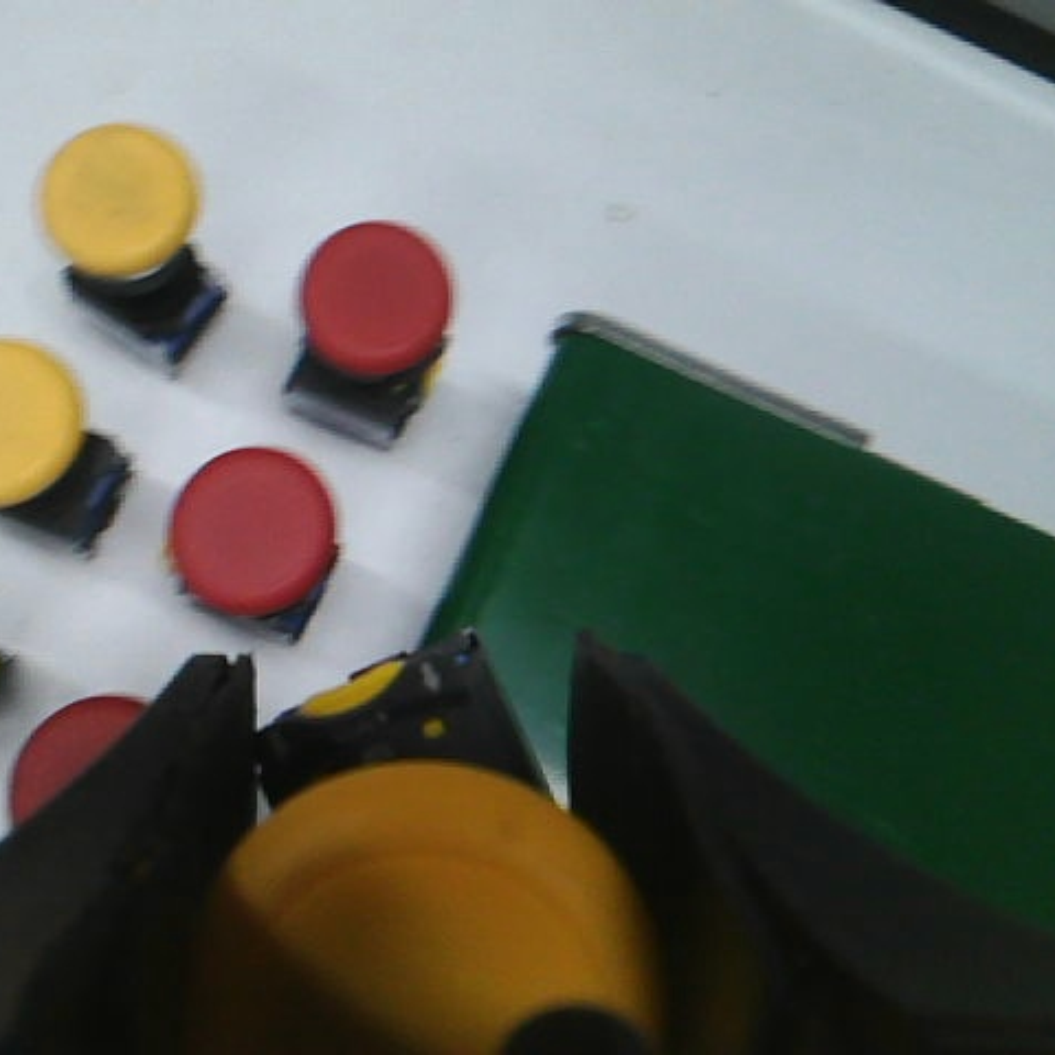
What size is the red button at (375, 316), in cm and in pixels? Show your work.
Actual span ≈ 3.8 cm
Edge pixels: (375, 223), (375, 376)
Span in the image = 376 − 223 = 153 px
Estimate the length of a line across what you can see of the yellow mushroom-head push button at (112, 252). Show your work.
Actual span ≈ 2.9 cm
Edge pixels: (68, 264), (190, 233)
Span in the image = √((190 − 68)² + (264 − 233)²) = 126 px
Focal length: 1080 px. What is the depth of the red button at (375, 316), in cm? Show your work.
Distance from the camera = focal length × actual span ÷ span in the image = 1080 × 3.8 ÷ 153 = 26.8 cm
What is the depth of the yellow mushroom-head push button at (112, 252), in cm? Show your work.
Distance from the camera = focal length × actual span ÷ span in the image = 1080 × 2.9 ÷ 126 = 24.9 cm
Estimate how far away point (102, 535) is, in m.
0.31
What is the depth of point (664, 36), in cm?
37.3
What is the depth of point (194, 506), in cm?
24.2
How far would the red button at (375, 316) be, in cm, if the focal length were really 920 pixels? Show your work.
Distance from the camera = focal length × actual span ÷ span in the image = 920 × 3.8 ÷ 153 = 22.8 cm
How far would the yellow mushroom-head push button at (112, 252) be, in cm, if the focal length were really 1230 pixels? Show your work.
Distance from the camera = focal length × actual span ÷ span in the image = 1230 × 2.9 ÷ 126 = 28.3 cm
